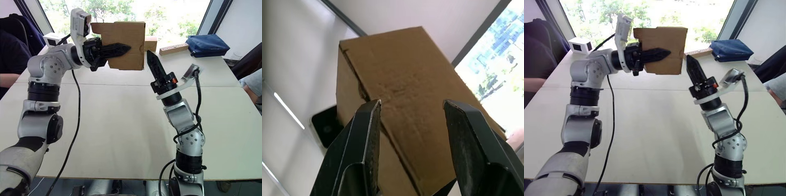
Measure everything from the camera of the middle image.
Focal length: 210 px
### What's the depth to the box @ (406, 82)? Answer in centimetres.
13.1 cm or so.

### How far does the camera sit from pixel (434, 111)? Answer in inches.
That's 4.8 in.

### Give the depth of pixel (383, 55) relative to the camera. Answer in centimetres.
Maybe 13.5 cm.

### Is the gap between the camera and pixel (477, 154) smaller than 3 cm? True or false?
false

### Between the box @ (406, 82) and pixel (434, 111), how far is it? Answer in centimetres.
It's about 2.6 cm.

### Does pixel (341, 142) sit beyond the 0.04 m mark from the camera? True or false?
true

